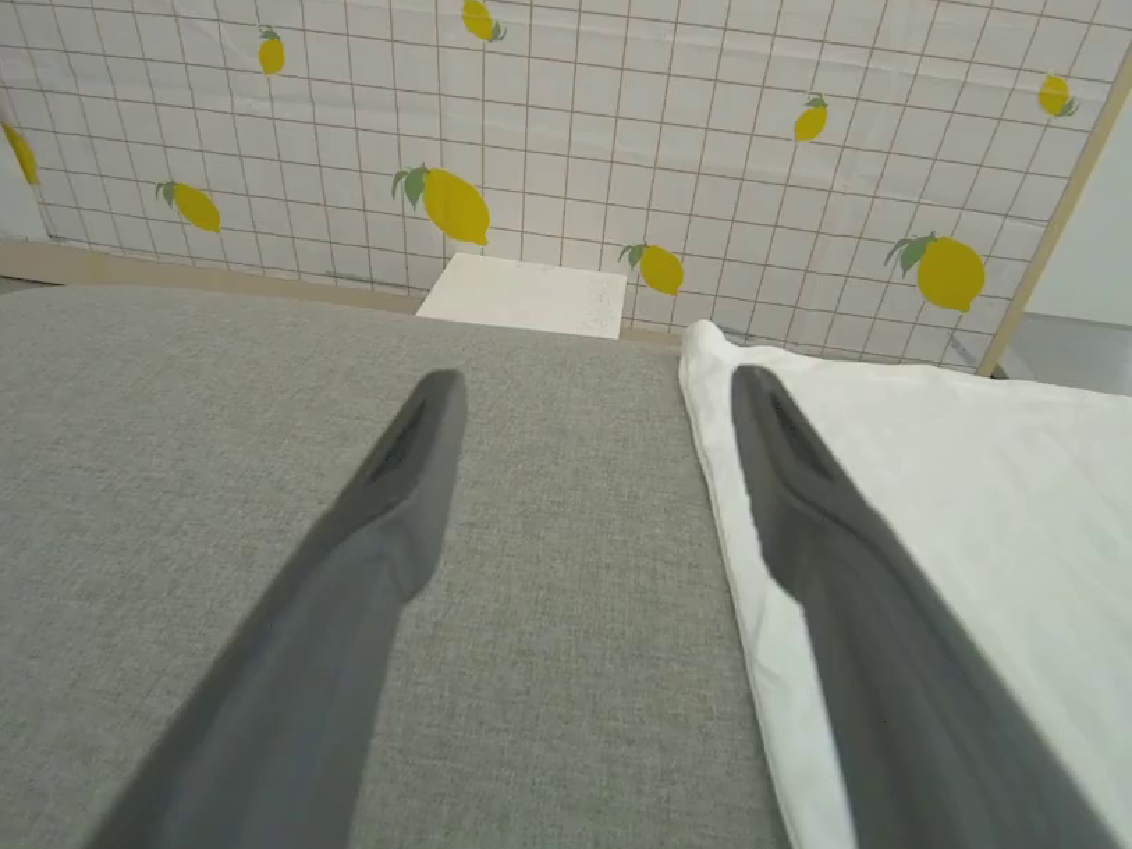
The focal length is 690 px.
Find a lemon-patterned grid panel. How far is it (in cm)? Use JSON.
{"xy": [575, 74], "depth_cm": 74.1}
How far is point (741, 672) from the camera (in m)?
0.19
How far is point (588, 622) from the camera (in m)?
0.20
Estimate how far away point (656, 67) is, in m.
0.73
